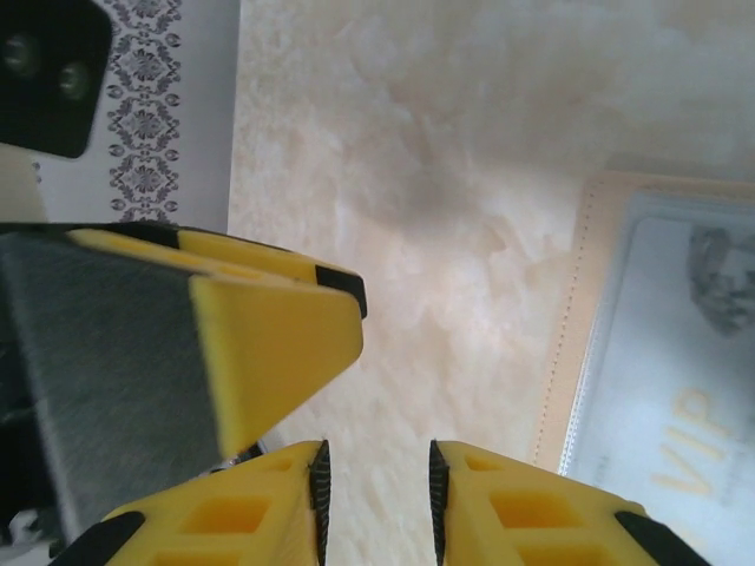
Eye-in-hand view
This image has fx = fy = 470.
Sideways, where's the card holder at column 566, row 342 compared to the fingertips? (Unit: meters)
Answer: 0.059 m right
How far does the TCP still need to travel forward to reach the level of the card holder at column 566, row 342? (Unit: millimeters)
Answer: 55 mm
